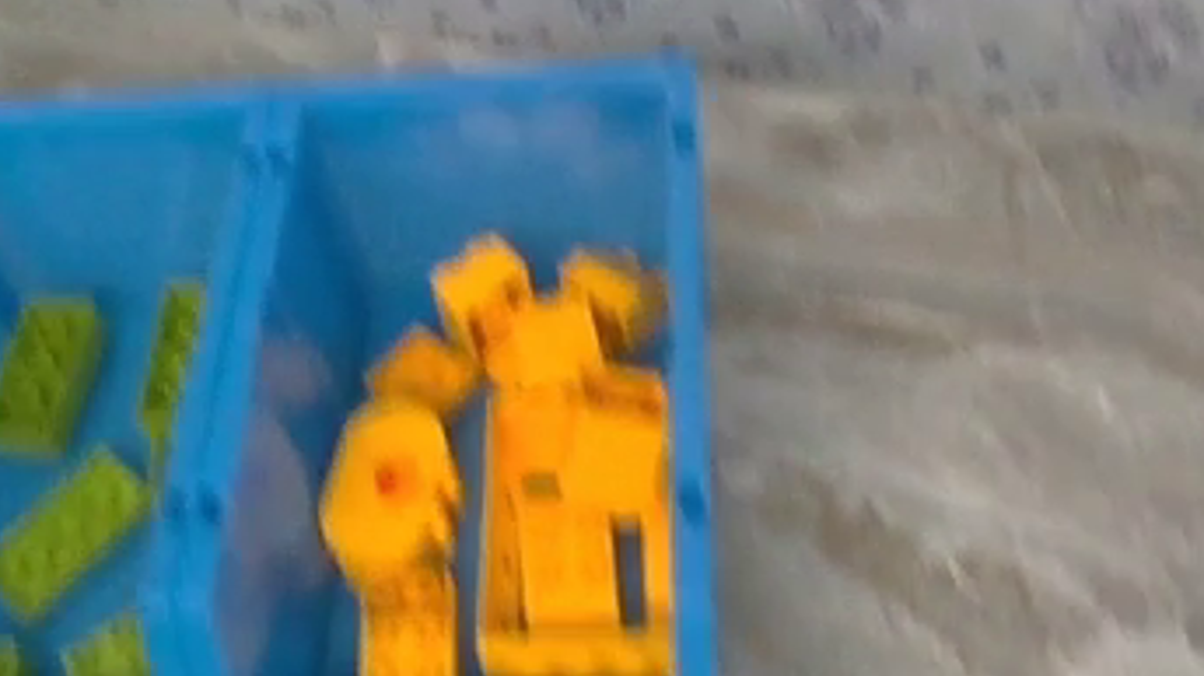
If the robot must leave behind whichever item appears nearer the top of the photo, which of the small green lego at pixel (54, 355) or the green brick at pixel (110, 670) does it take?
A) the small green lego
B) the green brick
B
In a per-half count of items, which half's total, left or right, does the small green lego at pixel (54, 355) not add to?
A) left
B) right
B
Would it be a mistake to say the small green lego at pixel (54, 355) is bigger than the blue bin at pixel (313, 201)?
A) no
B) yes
B
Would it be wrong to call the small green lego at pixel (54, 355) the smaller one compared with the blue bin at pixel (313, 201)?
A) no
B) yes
A
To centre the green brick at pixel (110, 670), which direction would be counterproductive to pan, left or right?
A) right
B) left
A
